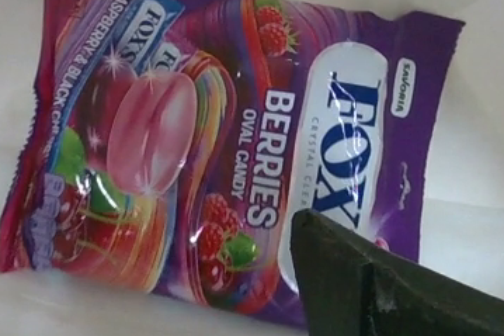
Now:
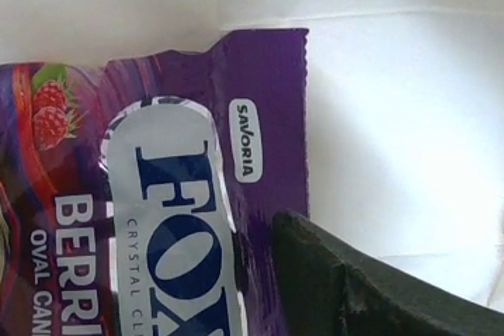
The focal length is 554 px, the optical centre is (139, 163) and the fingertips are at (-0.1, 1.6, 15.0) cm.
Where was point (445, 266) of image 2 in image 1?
out of view
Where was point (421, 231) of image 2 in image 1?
[503, 189]
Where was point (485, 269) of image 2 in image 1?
out of view
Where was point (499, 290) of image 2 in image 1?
out of view
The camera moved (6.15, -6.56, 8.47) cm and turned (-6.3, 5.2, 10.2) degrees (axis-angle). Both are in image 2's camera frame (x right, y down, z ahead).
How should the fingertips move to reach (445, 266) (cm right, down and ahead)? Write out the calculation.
Match in image 1: out of view, so can't triangulate
Estimated depth ≈ 17.5 cm
Right of the camera = (x − centre x) × depth / focal length = (445 − 139) × 17.5 / 554 = 9.7 cm
Down from the camera = (y − centre y) × depth / focal length = (266 − 163) × 17.5 / 554 = 3.3 cm
From the fingertips = (right, down, depth) − fingertips = (9.7, 3.3, 17.5) − (-0.1, 1.6, 15.0) = (9.8, 1.7, 2.5) cm
Is that point where the fingertips would close? no
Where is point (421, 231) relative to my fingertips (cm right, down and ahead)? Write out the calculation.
Match in image 1: (503, 189)
Lens distortion: small
With the camera's turn undone = (503, 189) rotated by (6.3, -5.2, -10.2) degrees = (431, 71)
Shift in y = 71 − 231 = -160 px
Pixels from centre = 71 − 163 = -92 px
Depth = (focal length × move down − pixels from centre × move ahead) / shift = (554 × (-6.56) − (-92) × 8.47) / (-160) = (-3634.24 − (-779.24)) / (-160) = -2855 / (-160) = 17.8 cm
Right of the camera = (x − centre x) × depth / focal length = (421 − 139) × 17.8 / 554 = 9.1 cm
Down from the camera = (y − centre y) × depth / focal length = (231 − 163) × 17.8 / 554 = 2.2 cm
From the fingertips = (right, down, depth) − fingertips = (9.1, 2.2, 17.8) − (-0.1, 1.6, 15.0) = (9.2, 0.6, 2.8) cm
Is that point where the fingertips would close? no
